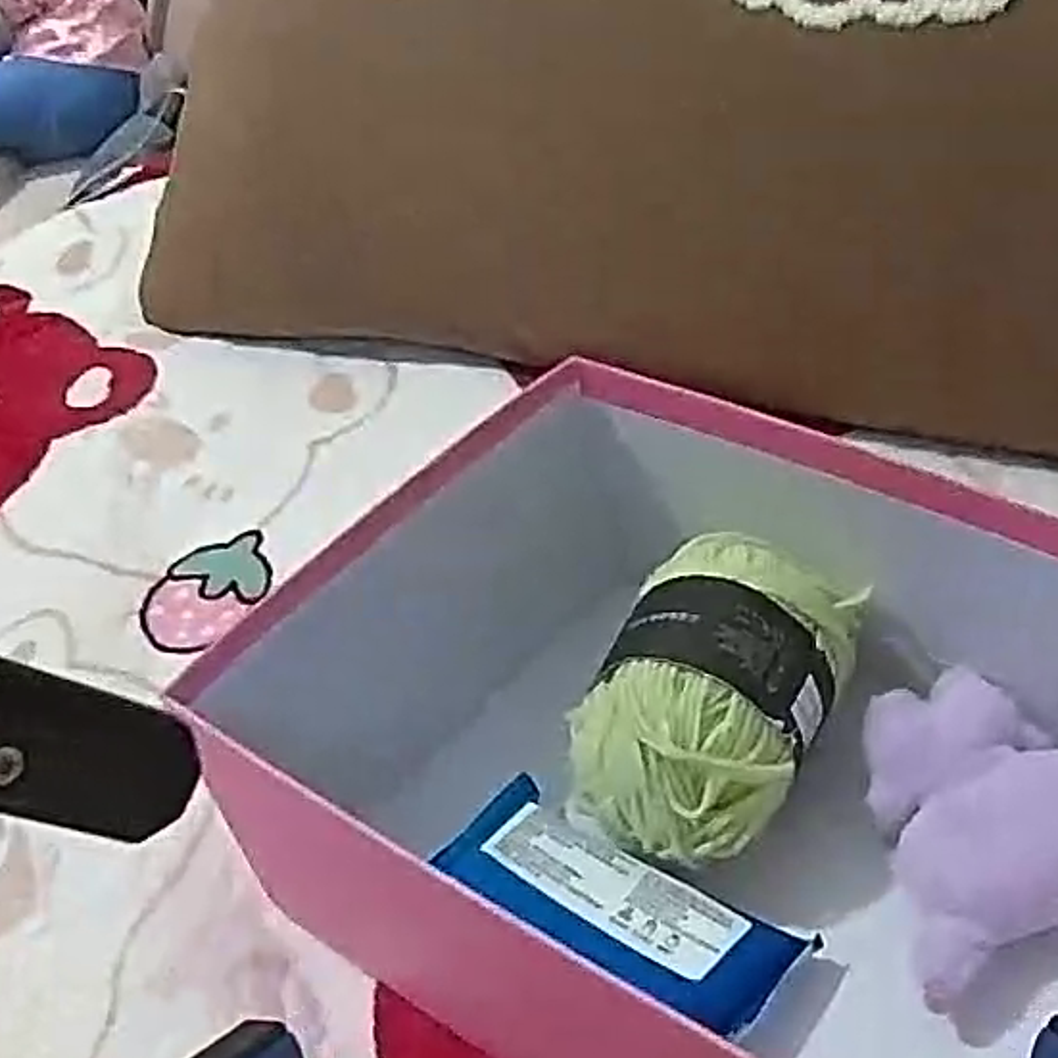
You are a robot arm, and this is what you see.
Looking at the front of a transparency of this image, is the purple plush toy on the left or right of the blue wipes packet at column 623, row 905?
Answer:
right
Does the left side of the frame lie nearer to the purple plush toy than the right side does?
Answer:
no
Cropping away the half of the image without the green yarn ball, which half would be kept, right or left?
Answer:
right
Would someone who claims the green yarn ball lies left of the image centre be mistaken?
Answer:
yes
